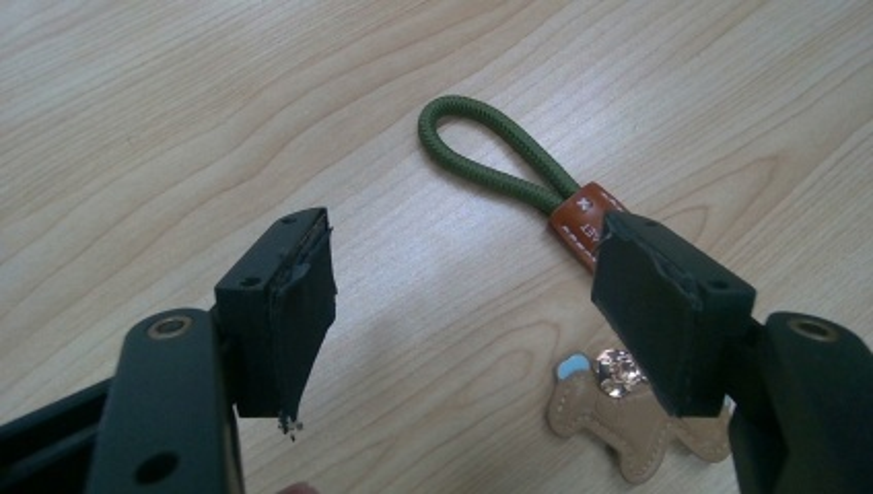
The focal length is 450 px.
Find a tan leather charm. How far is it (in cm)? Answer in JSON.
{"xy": [629, 420], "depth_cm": 14.0}
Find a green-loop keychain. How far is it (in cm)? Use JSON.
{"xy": [573, 204], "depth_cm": 15.9}
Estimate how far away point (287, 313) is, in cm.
7.7
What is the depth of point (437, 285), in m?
0.161
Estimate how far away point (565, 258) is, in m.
0.166
